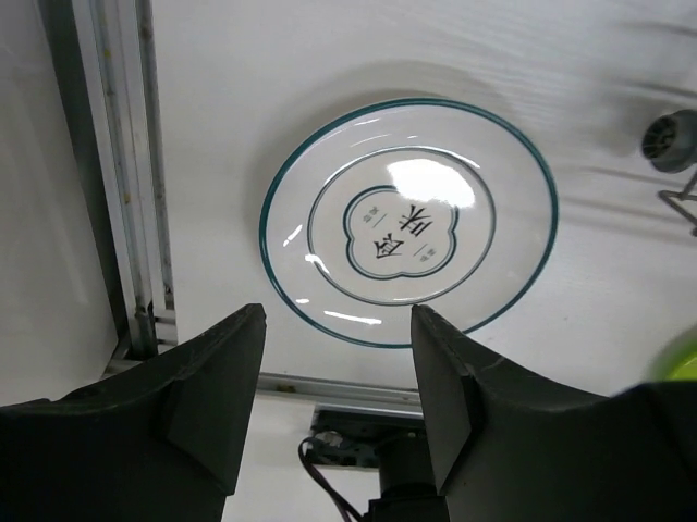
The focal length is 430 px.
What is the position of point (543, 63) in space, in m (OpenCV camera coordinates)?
(0.109, -0.115, 0.239)

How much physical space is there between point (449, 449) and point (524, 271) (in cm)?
26.2

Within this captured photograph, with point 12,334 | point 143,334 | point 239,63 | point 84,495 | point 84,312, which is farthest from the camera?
point 143,334

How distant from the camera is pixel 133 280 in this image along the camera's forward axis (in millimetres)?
395

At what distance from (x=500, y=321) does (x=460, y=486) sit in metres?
0.30

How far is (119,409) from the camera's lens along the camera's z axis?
0.200ft

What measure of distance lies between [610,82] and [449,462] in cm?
25.0

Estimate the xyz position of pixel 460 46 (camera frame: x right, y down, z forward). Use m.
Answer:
(0.060, -0.122, 0.234)

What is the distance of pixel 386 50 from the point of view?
23.5 cm

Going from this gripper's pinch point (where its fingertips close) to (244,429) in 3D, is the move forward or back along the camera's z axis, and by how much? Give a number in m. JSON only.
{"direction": "back", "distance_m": 0.025}

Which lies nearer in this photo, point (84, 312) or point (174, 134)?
point (174, 134)

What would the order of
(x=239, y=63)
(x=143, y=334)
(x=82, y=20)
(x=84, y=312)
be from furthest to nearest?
(x=143, y=334) → (x=84, y=312) → (x=82, y=20) → (x=239, y=63)

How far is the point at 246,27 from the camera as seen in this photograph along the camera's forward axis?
0.749ft

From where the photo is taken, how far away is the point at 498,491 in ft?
0.22

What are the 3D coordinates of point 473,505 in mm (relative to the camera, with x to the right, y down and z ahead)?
(23, 44, 79)

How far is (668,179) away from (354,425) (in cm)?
35.7

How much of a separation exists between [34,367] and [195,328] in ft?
0.43

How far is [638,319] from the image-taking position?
14.24 inches

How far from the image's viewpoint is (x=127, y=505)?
66 mm

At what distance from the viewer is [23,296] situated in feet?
1.06

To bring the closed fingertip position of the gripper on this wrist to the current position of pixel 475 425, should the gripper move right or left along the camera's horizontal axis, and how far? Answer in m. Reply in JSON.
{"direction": "right", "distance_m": 0.027}

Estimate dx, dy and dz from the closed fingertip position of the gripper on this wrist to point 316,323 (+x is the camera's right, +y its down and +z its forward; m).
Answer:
(-0.023, 0.029, 0.195)

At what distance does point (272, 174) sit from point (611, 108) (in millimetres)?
213

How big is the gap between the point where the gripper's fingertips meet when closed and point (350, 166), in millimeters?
150

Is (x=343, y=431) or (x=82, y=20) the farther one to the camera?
(x=343, y=431)

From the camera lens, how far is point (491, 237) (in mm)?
308
